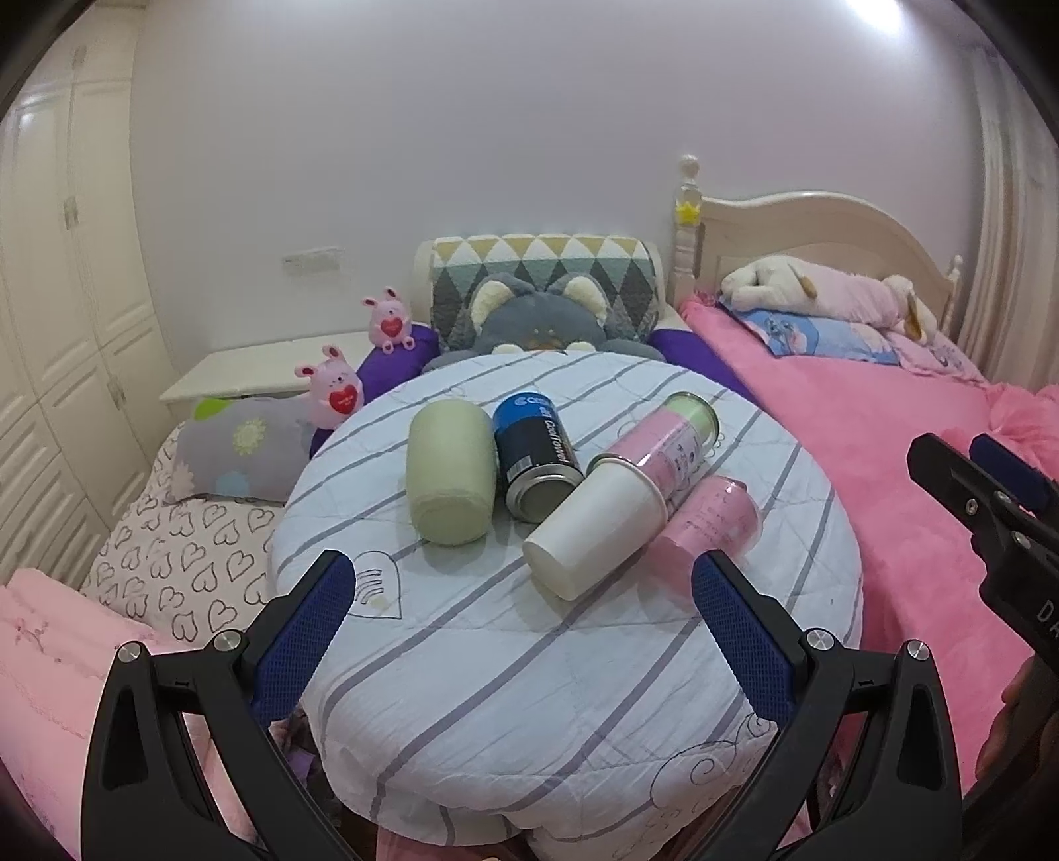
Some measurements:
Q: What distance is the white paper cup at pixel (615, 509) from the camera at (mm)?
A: Roughly 263 millimetres.
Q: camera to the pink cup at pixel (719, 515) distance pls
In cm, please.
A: Roughly 24.9 centimetres from the viewpoint.
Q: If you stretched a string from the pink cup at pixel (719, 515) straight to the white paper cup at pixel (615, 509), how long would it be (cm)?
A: Straight line: 7.2 centimetres.
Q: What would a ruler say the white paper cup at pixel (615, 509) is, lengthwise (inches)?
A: Roughly 4.0 inches at its longest.
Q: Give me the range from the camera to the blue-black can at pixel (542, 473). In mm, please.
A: 302 millimetres, roughly.
